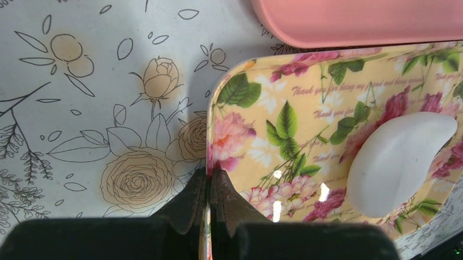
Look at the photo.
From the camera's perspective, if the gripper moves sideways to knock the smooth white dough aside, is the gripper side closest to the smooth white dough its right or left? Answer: right
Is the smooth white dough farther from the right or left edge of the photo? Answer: left
